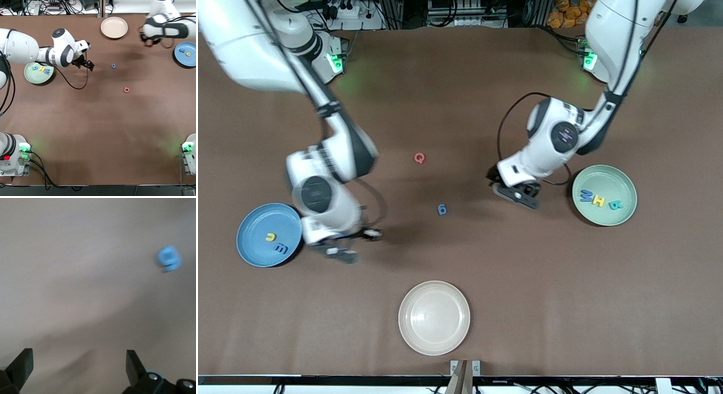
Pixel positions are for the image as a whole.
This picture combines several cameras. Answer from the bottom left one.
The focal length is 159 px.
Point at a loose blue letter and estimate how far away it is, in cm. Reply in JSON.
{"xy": [169, 257], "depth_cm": 22.6}
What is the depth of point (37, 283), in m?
0.18
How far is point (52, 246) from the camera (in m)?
0.19
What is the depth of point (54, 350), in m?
0.19
